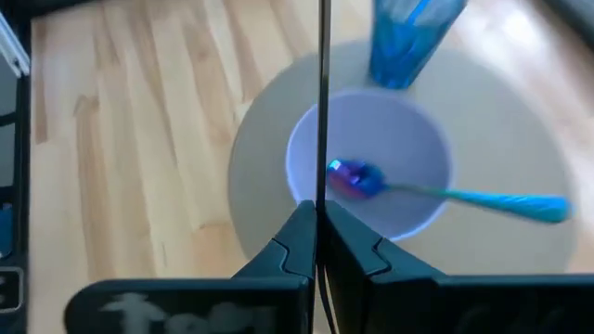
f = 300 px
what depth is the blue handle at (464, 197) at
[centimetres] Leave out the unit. 23.7
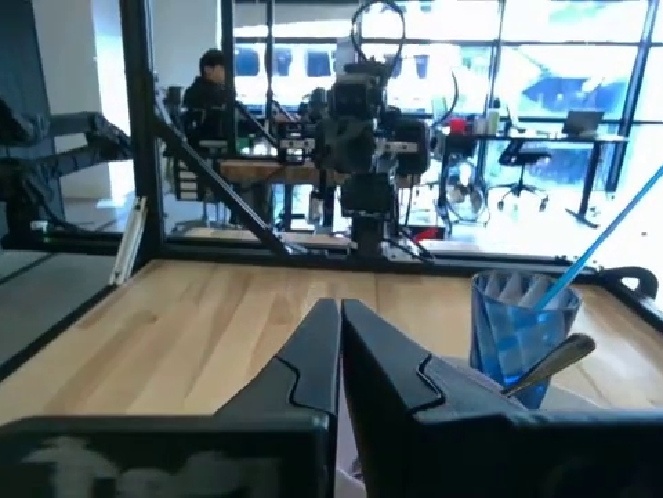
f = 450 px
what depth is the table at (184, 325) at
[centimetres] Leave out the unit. 54.6
